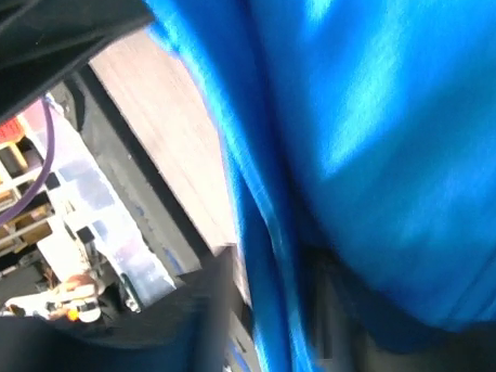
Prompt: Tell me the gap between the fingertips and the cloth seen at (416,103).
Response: 7.8 centimetres

